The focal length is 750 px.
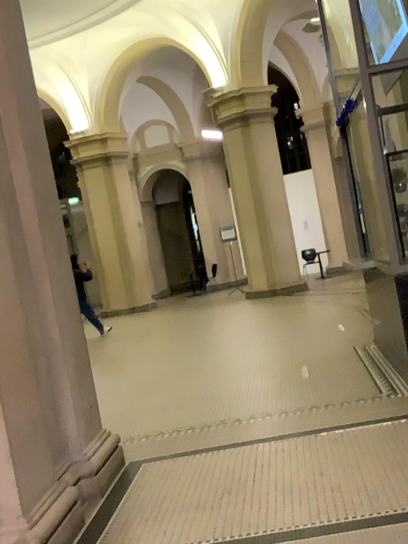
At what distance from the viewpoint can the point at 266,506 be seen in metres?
3.92

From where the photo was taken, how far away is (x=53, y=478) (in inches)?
167

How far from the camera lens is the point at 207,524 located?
151 inches

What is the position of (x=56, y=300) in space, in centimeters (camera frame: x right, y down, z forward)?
(-93, 18, 483)

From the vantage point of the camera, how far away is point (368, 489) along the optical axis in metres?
3.87

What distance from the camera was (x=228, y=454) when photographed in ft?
16.3

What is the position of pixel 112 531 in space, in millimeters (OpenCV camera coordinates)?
(-480, 1369, 4012)

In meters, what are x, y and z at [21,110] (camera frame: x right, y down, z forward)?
(-1.17, -1.04, 4.89)

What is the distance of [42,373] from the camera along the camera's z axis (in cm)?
443

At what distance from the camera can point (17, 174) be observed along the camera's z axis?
4600 mm

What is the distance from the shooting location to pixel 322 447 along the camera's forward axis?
4734mm

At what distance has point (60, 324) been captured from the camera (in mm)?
4822
